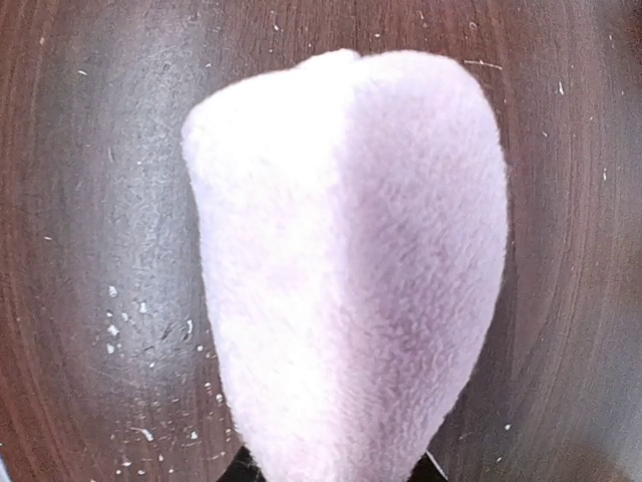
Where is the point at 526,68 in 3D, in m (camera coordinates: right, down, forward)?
(0.086, -0.073, 0.116)

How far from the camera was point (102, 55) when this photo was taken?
0.10 meters

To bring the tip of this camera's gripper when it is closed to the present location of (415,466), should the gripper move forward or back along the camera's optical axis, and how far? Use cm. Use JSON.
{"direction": "back", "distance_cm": 3.2}

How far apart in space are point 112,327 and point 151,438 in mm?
50

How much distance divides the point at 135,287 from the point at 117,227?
2.2 centimetres

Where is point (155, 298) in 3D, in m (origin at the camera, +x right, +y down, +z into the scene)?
(-0.059, 0.021, 0.108)

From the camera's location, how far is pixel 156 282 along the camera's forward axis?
0.352 feet

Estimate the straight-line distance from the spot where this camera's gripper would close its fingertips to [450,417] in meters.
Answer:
0.07

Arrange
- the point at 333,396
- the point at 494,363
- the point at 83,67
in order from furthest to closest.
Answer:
the point at 494,363, the point at 83,67, the point at 333,396

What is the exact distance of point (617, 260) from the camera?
0.13 meters

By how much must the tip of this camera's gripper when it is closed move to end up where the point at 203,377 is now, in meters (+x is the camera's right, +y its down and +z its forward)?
(-0.046, -0.004, 0.020)

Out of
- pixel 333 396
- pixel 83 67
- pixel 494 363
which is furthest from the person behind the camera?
pixel 494 363

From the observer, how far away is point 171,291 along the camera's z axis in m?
0.11

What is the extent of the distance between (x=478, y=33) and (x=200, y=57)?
0.359 ft

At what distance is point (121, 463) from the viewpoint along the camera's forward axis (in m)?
0.11

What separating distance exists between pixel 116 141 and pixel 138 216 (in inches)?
1.13

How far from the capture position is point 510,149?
117 millimetres

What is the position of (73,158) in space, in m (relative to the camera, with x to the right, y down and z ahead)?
(-0.093, -0.030, 0.100)

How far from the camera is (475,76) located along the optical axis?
114 millimetres

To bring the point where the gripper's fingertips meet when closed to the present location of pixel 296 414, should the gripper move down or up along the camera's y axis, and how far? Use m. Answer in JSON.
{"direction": "up", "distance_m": 0.027}

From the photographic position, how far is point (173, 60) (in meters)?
0.10

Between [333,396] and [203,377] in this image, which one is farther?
[203,377]

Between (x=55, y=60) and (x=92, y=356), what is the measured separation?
121 mm

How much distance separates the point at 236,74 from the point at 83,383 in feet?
0.44

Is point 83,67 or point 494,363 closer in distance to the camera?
point 83,67

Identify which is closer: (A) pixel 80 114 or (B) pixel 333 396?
(B) pixel 333 396

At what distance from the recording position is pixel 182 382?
0.364 ft
